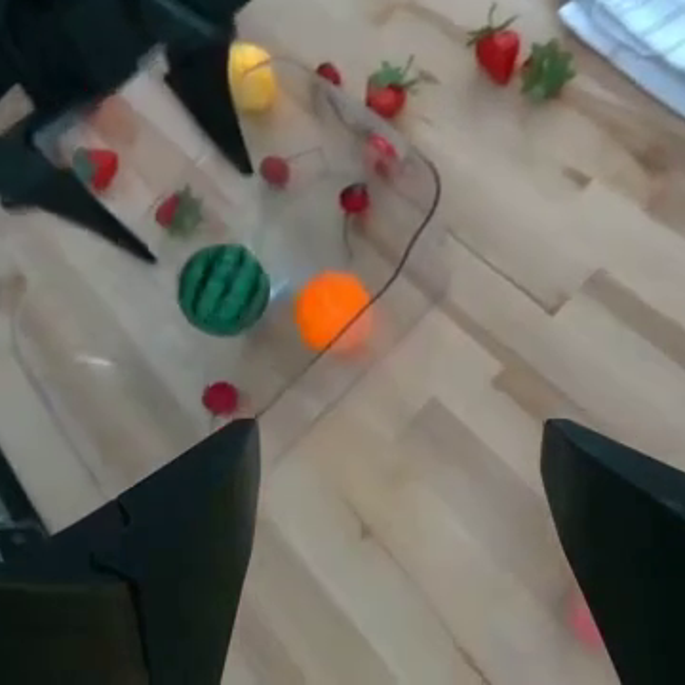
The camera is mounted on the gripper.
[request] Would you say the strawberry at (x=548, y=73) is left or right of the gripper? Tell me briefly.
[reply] Relative to the end effector, the strawberry at (x=548, y=73) falls on the right.
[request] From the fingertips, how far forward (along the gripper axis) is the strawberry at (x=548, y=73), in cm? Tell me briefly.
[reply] Looking down the gripper's axis, the fingertips are behind the strawberry at (x=548, y=73) by 35.4 centimetres.
